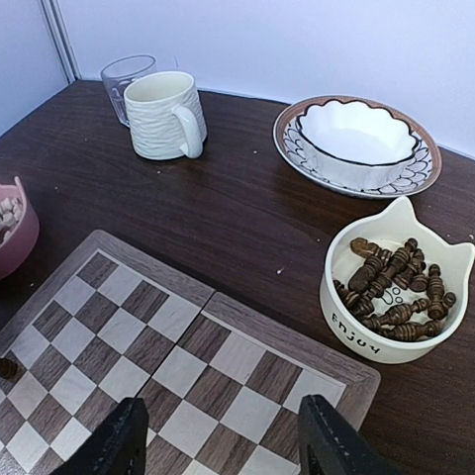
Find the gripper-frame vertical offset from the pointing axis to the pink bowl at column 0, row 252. Down 5.1 cm.
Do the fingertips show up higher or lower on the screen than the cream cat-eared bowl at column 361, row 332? Lower.
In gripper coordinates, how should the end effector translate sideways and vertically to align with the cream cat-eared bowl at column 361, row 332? Right 10.0 cm / down 6.2 cm.
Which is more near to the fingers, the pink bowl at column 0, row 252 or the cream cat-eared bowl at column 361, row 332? The cream cat-eared bowl.
